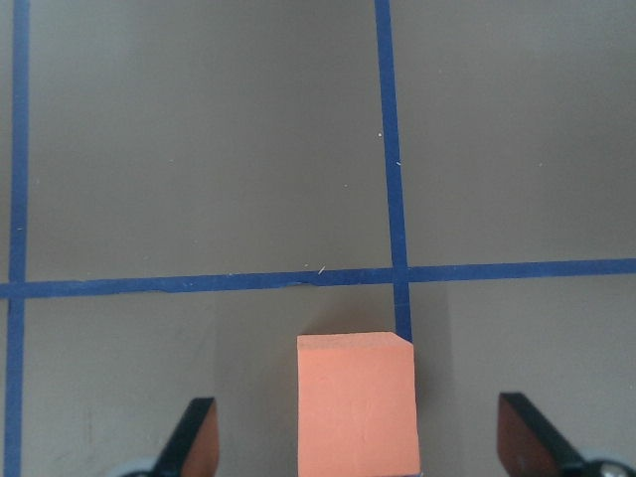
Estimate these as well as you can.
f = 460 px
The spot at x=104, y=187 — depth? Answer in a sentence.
It's roughly 285 mm from the lens.

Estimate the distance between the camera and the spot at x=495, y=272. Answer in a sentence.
I'd say 292 mm.

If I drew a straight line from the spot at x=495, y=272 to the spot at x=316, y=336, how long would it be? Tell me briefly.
Somewhere around 120 mm.

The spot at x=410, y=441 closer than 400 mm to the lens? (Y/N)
Y

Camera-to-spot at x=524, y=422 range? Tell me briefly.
Depth: 126 mm.

